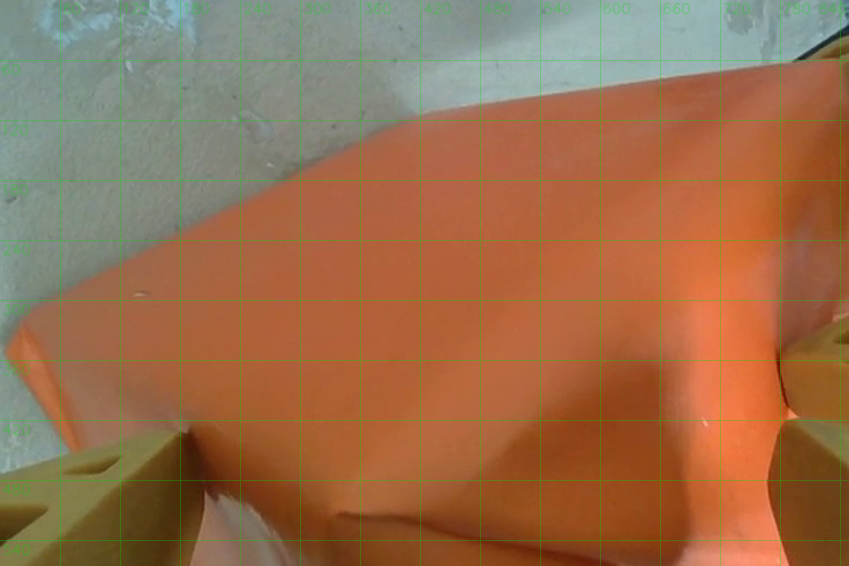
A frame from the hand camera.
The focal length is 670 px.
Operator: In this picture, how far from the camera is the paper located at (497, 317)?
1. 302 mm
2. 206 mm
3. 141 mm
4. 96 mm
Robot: 4. 96 mm
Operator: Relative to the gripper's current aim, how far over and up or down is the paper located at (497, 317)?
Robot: 2 mm right and 16 mm up
